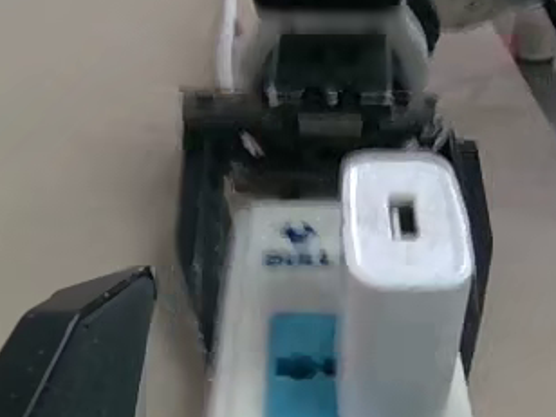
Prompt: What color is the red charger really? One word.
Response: White

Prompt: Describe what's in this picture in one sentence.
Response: A blurry wrist-camera view of a white USB charger on a white power strip with a blue section, with black gripper parts around it and a beige surface below.

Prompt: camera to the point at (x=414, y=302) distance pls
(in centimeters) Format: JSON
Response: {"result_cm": 12.2}

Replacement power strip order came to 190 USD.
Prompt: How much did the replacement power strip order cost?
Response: 190 USD

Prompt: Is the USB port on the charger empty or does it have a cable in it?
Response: Empty, nothing plugged in

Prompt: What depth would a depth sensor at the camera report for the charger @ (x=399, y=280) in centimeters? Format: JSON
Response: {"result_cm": 12.1}

